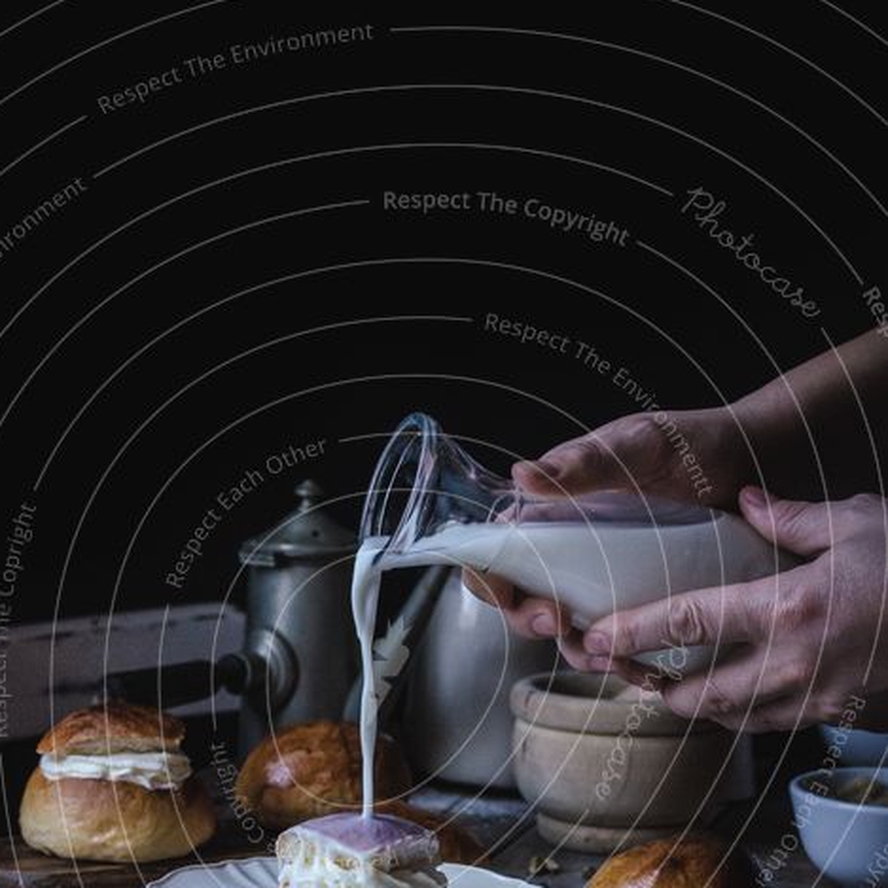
Operator: Tell me how long the glass pitcher is, end to end. [metres] Leave out the unit.
Robot: 0.20
Operator: Check which of the metal teapot near (x=277, y=631) and the glass pitcher is farther from the camera.
Robot: metal teapot
